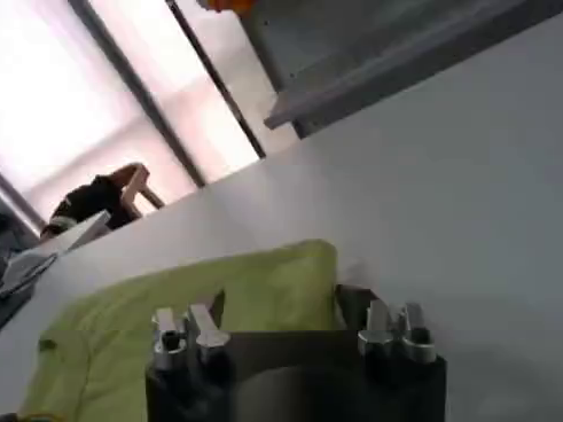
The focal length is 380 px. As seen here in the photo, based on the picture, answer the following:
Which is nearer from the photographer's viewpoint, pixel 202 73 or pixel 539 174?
pixel 539 174

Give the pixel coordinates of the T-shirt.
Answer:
(190,303)

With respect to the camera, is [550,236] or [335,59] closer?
[550,236]

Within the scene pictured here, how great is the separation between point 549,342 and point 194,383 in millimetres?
142

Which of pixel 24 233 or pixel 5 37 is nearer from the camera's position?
pixel 5 37

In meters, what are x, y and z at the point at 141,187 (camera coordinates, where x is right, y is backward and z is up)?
(-0.608, -1.636, 0.101)

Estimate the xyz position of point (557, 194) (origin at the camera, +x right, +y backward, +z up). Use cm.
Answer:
(15.8, -21.8, 0.9)

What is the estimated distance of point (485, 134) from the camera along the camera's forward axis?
12.19 inches

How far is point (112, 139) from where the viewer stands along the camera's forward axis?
199.5cm

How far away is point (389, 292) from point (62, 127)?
2230 mm

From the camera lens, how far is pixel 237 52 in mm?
1590

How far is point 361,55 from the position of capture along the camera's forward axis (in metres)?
1.130

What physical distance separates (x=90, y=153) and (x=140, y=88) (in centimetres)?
54.1

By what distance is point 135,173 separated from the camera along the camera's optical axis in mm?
1673

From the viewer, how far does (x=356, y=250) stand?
0.902ft

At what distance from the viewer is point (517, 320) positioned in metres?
0.169

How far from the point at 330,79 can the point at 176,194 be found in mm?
1293

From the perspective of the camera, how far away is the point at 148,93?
1.810 meters
